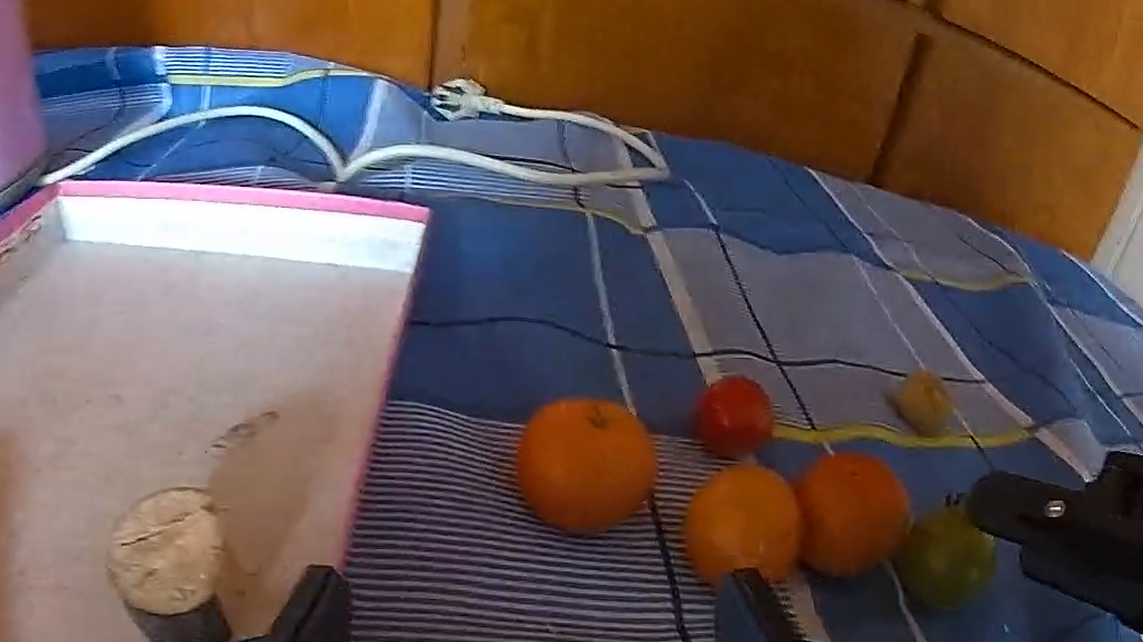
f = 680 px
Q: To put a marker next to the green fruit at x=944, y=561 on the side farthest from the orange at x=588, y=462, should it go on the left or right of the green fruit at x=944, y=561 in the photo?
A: right
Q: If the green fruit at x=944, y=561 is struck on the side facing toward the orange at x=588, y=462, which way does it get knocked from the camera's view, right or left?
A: right
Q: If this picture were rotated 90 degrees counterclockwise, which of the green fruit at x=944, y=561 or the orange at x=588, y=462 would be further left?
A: the orange
